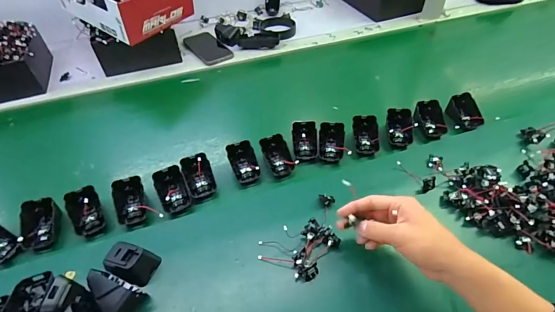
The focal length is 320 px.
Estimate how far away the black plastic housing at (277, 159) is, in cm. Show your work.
Endpoints: (269, 136), (286, 177)
Physical size ≈ 7.4 cm
Apparent size = √((286 − 269)² + (177 − 136)²) = 44 px
Depth = focal length × physical size / apparent size = 320 × 7.4 / 44 = 53.8 cm
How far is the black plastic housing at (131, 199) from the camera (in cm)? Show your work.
Endpoints: (124, 178), (136, 226)
Physical size ≈ 7.4 cm
Apparent size = √((136 − 124)² + (226 − 178)²) = 49 px
Depth = focal length × physical size / apparent size = 320 × 7.4 / 49 = 48.3 cm
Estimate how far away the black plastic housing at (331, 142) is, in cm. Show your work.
Endpoints: (332, 122), (330, 163)
Physical size ≈ 7.1 cm
Apparent size = √((332 − 330)² + (163 − 122)²) = 41 px
Depth = focal length × physical size / apparent size = 320 × 7.1 / 41 = 55.4 cm
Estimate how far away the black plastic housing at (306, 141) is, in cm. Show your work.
Endpoints: (304, 121), (305, 162)
Physical size ≈ 7.2 cm
Apparent size = √((305 − 304)² + (162 − 121)²) = 41 px
Depth = focal length × physical size / apparent size = 320 × 7.2 / 41 = 56.2 cm
